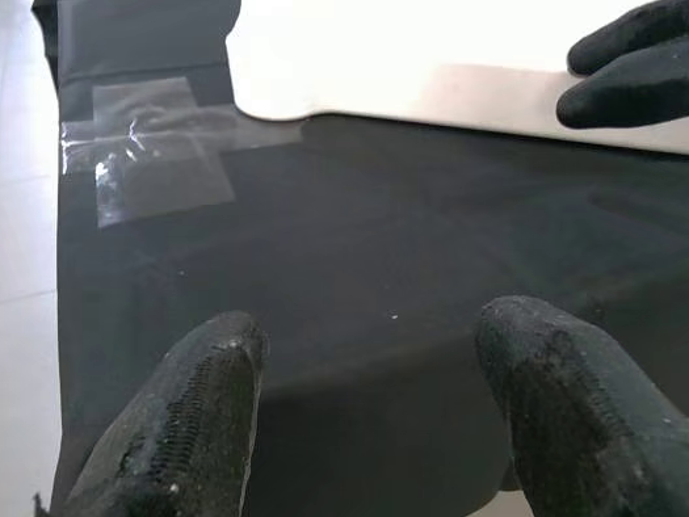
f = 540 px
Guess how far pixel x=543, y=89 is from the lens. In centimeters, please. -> roughly 27.6 cm
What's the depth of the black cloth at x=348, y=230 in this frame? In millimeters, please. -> roughly 244 mm
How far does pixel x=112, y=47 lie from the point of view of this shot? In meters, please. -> roughly 0.404 m
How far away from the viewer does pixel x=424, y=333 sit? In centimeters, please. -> roughly 19.9 cm
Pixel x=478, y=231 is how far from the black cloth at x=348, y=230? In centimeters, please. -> roughly 5.9 cm
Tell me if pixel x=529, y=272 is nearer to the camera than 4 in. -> no
